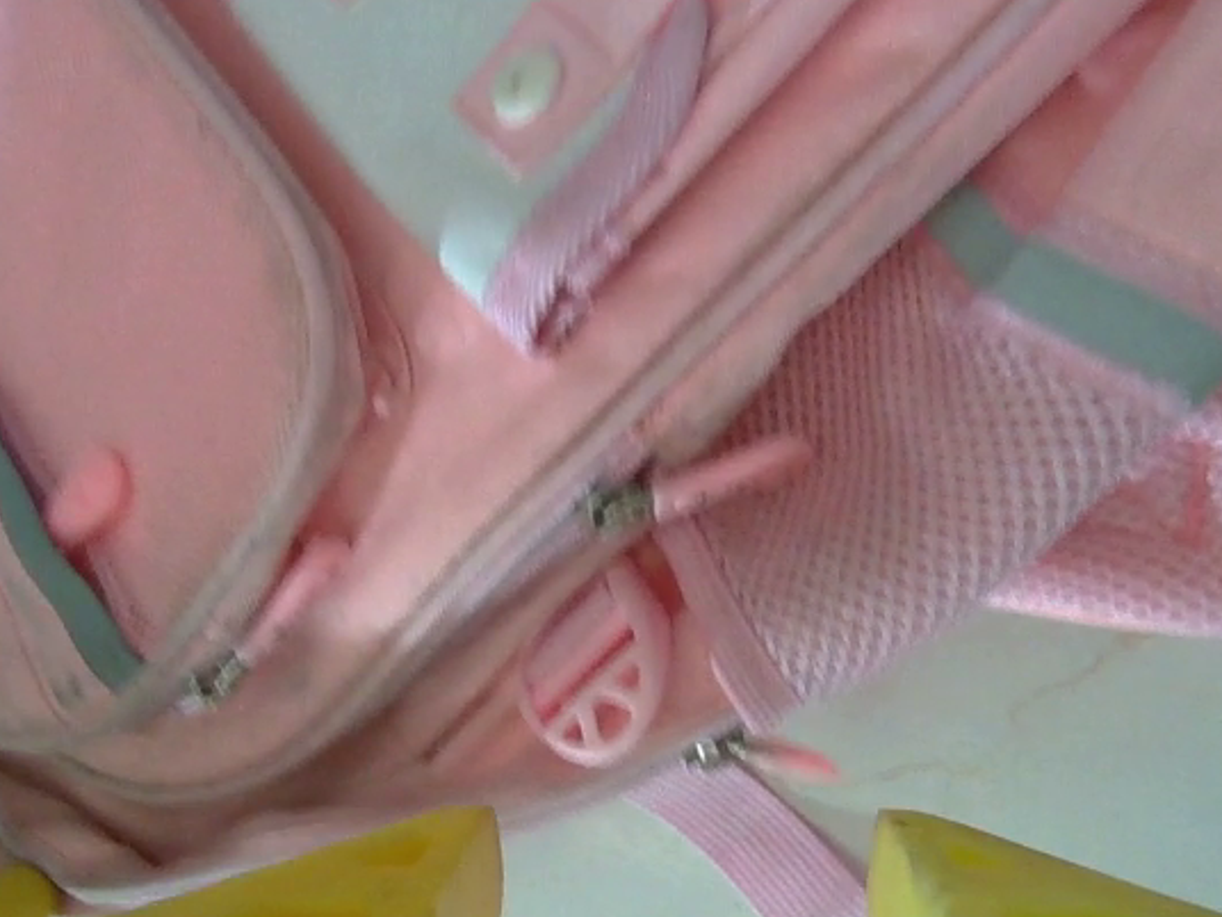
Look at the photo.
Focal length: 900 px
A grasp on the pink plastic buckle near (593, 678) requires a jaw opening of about 3.3 cm.
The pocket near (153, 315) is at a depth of 18.0 cm.
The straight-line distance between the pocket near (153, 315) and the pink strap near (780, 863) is 18.6 cm.
